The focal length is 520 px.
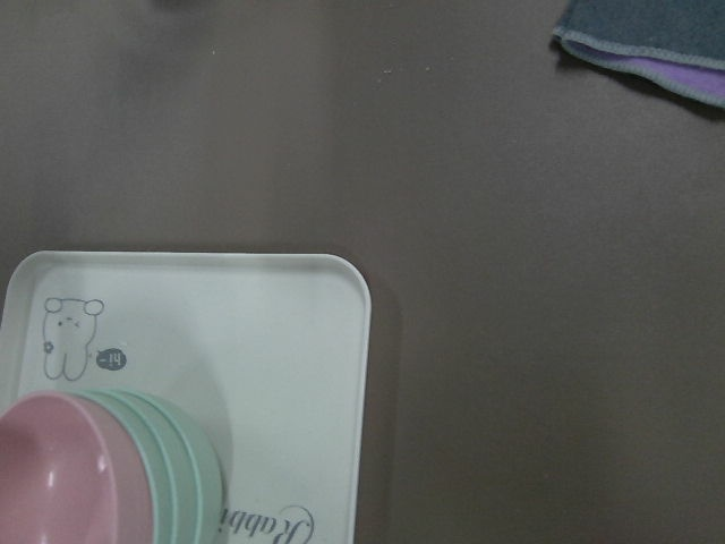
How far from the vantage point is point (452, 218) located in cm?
32.7

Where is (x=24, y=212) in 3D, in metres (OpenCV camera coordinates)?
(-0.290, -0.049, 0.446)

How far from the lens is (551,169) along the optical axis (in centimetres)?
31.2

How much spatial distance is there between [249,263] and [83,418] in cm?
14.4

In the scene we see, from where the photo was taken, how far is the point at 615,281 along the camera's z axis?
292 mm

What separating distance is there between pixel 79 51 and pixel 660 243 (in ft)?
1.566

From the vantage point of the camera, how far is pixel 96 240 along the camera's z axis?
1.363 ft

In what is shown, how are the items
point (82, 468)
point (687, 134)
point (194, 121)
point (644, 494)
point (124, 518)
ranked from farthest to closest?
point (194, 121), point (82, 468), point (687, 134), point (644, 494), point (124, 518)

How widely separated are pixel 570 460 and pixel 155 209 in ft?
1.089

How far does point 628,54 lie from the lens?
29.9 centimetres

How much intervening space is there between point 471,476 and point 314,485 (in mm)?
98

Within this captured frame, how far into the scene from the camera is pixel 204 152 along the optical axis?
0.395m

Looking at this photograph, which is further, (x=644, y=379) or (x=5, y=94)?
(x=5, y=94)

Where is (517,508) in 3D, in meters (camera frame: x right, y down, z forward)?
(0.085, 0.132, 0.289)

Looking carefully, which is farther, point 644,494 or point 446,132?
point 446,132

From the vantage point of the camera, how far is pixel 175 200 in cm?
39.7

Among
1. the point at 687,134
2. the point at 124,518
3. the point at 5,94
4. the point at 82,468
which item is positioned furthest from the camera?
the point at 5,94

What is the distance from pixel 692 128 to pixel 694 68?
0.033 meters

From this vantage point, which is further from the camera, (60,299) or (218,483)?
(60,299)

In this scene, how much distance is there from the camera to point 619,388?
28.3 centimetres

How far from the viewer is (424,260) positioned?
0.328m

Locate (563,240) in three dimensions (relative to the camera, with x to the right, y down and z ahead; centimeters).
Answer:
(11.6, -1.7, 30.4)

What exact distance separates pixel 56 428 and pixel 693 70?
1.352 feet
